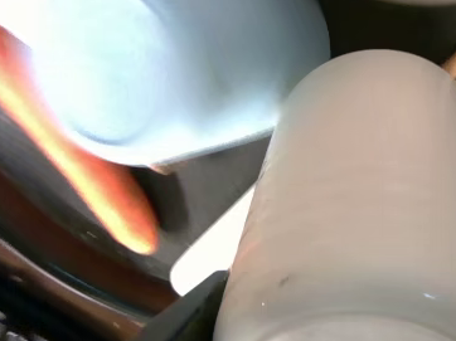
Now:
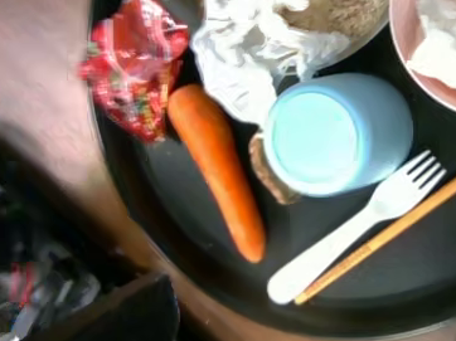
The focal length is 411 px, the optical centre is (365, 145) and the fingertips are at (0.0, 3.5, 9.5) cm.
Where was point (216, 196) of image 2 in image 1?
[67, 173]
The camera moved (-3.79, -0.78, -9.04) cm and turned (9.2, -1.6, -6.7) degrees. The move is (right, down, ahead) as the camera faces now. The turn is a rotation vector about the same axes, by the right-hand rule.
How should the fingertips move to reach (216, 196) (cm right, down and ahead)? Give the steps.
In image 1: (67, 173)
Lens distortion: small
With the camera's turn undone = (67, 173) rotated by (-9.2, 1.6, 6.7) degrees = (74, 205)
Disparity in x = 74 - 216 = -142 px
Pixels from centre = 74 - 365 = -291 px
Depth = (focal length · move right - pixels from centre · move ahead) / disparity = (411 · (-3.79) - (-291) · (-9.04)) / (-142) = (-1557.69 - 2630.64) / (-142) = -4188.33 / (-142) = 29.5 cm
Right of the camera = (x - centre x) · depth / focal length = (216 - 365) · 29.5 / 411 = -10.7 cm
Down from the camera = (y - centre y) · depth / focal length = (196 - 145) · 29.5 / 411 = 3.7 cm
From the fingertips = (right, down, depth) - fingertips = (-10.7, 3.7, 29.5) - (0.0, 3.5, 9.5) = (-10.7, 0.2, 20.0) cm
Between the fingers? no
